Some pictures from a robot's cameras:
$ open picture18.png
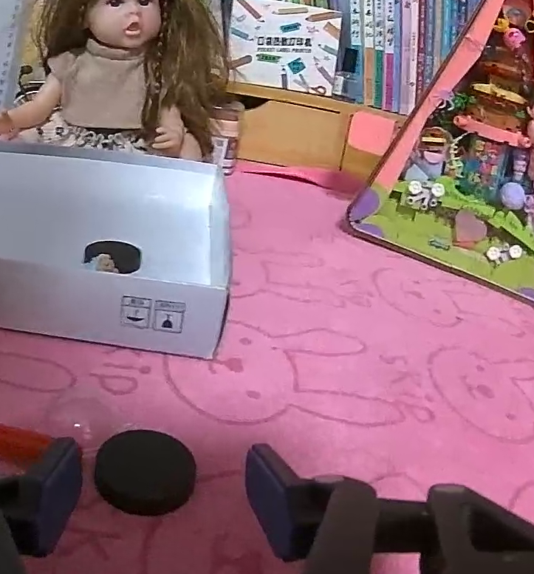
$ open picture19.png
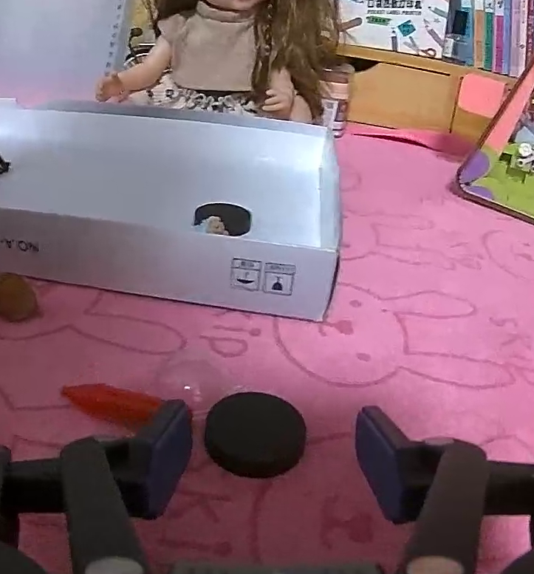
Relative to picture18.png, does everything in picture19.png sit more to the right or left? right
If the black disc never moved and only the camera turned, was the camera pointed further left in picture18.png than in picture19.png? no
